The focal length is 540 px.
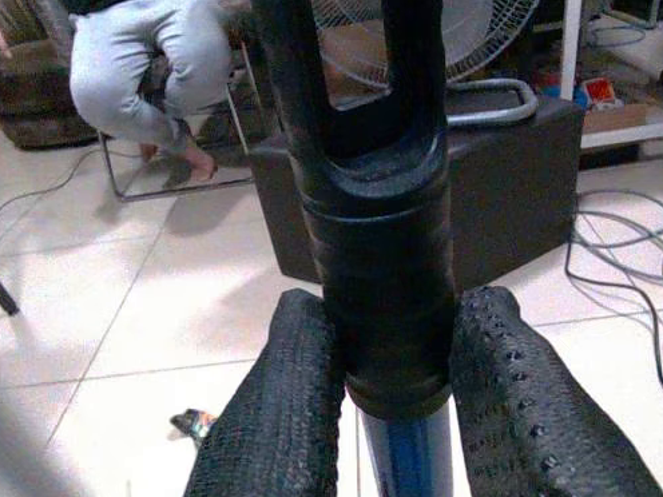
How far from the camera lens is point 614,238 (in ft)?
3.509

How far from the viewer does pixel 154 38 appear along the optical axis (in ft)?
4.540

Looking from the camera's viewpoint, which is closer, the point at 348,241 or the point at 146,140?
the point at 348,241

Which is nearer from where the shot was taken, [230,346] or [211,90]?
[230,346]

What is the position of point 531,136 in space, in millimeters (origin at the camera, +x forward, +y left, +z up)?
(923, -348, 193)

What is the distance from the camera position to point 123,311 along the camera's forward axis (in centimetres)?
118.0

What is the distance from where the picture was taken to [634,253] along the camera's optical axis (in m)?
1.022

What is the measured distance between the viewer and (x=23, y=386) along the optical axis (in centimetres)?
104.0

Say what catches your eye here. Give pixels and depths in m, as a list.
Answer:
- dustpan handle [376, 221]: 0.076 m
- seated person [142, 48]: 1.394 m
- fan [477, 10]: 0.864 m

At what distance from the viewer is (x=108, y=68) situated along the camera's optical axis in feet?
4.443

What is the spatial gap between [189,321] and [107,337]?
0.172 m

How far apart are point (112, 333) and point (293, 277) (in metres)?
0.387

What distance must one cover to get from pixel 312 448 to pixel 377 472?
71 millimetres

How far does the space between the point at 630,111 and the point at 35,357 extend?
55.60 inches

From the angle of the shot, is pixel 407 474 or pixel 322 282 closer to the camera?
pixel 322 282

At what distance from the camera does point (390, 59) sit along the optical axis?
7.6 centimetres

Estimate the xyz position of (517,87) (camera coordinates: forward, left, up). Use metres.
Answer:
(1.014, -0.355, 0.305)

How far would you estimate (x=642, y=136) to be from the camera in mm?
1218
